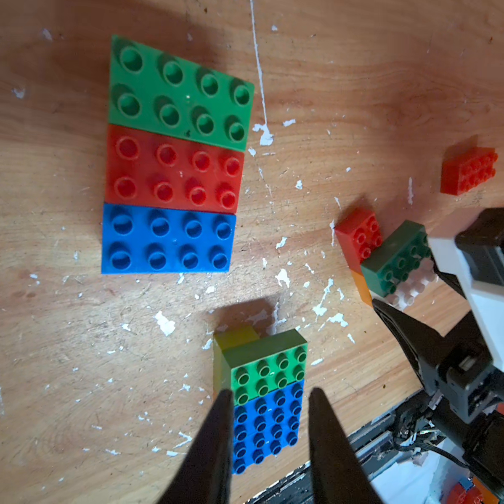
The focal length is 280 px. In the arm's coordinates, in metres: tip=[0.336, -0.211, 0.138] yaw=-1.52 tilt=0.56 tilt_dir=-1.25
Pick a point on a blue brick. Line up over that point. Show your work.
Blue brick: at (155, 240)
Spot straight below the gripper: (180, 272)
Gap right in the image ≈ -0.018 m
Gap up in the image ≈ 0.036 m
Image right, in the arm's axes = (cos(yaw), sin(yaw)) = (cos(-1.52), sin(-1.52)) = (0.051, -0.999)
Image up, in the arm's axes = (-sin(yaw), cos(yaw)) = (0.999, 0.051)
Move = gap right × image right + gap up × image up = -0.018 × (0.051, -0.999) + 0.036 × (0.999, 0.051) = (0.035, 0.020) m
New position = tip + move = (0.336, -0.211) + (0.035, 0.020) = (0.371, -0.191) m
Length of the move = √(0.035² + 0.020²) = 0.040 m
Lined up before the move (within 0.02 m)? 0.040 ≥ 0.02, so no
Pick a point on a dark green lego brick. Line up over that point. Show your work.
Dark green lego brick: at (172, 98)
Spot straight below the gripper: (180, 272)
Gap right in the image ≈ -0.003 m
Gap up in the image ≈ 0.096 m
Image right, in the arm's axes = (cos(yaw), sin(yaw)) = (cos(-1.52), sin(-1.52)) = (0.051, -0.999)
Image up, in the arm's axes = (-sin(yaw), cos(yaw)) = (0.999, 0.051)
Move = gap right × image right + gap up × image up = -0.003 × (0.051, -0.999) + 0.096 × (0.999, 0.051) = (0.096, 0.008) m
New position = tip + move = (0.336, -0.211) + (0.096, 0.008) = (0.432, -0.203) m
Length of the move = √(0.096² + 0.008²) = 0.096 m
Lined up before the move (within 0.02 m)? 0.096 ≥ 0.02, so no
